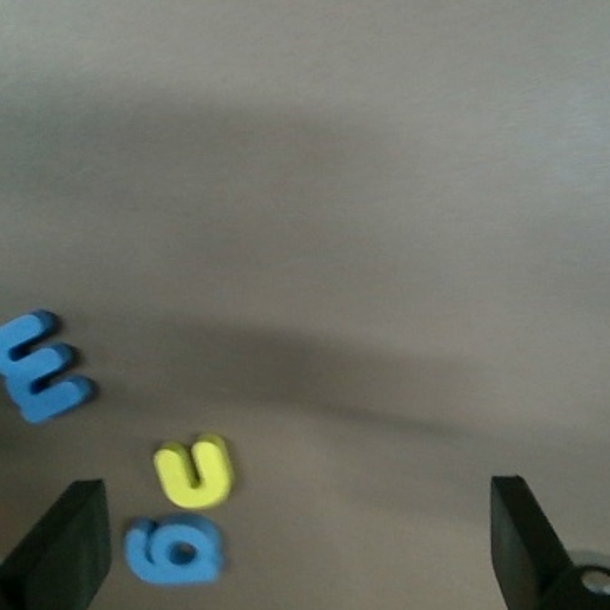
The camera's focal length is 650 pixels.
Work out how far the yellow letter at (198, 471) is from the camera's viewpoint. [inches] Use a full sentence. The z-distance from the camera to the yellow letter at (198, 471) is 9.4 inches.
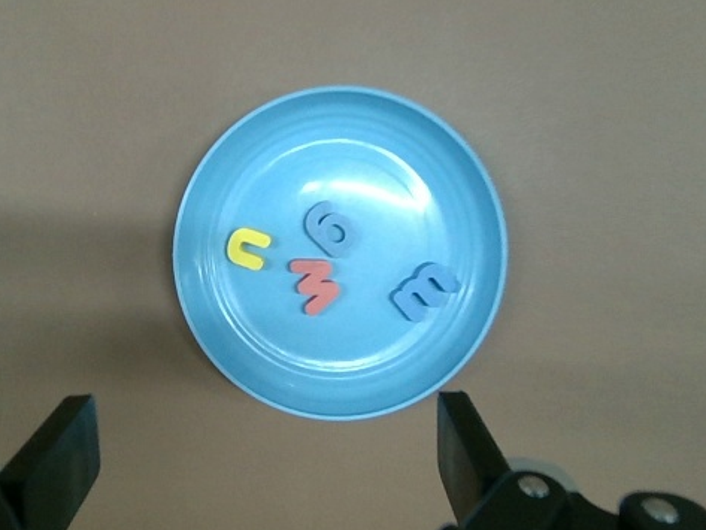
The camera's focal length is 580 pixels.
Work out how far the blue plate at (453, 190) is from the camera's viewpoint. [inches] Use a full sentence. The z-distance from the camera to the blue plate at (453, 190) is 14.2 inches.
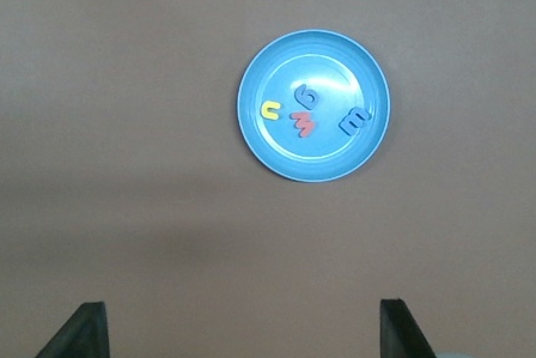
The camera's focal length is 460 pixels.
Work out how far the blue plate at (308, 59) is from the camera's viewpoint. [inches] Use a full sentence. The z-distance from the camera to the blue plate at (308, 59) is 24.3 inches.
